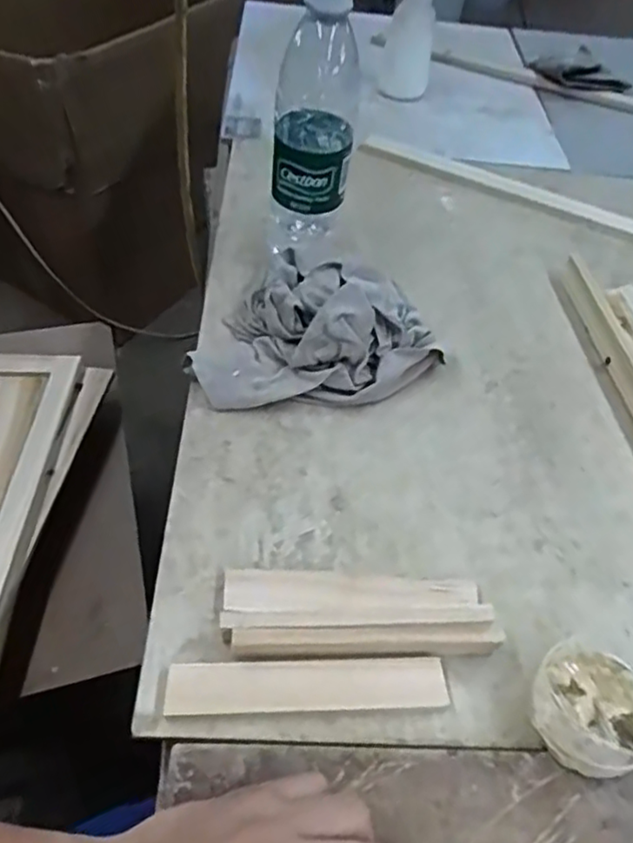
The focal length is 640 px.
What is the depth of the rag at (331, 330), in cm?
50.7
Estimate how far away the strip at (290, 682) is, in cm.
36.0
